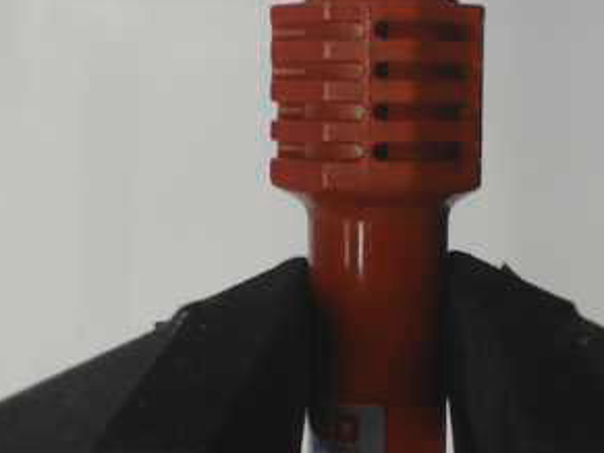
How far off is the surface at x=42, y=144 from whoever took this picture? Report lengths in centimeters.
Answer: Roughly 29.0 cm from the viewpoint.
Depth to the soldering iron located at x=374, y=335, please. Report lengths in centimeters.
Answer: About 15.3 cm.
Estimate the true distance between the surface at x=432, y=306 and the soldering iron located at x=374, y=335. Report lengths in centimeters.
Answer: Approximately 0.8 cm.
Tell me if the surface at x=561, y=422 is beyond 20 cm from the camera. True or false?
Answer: False.
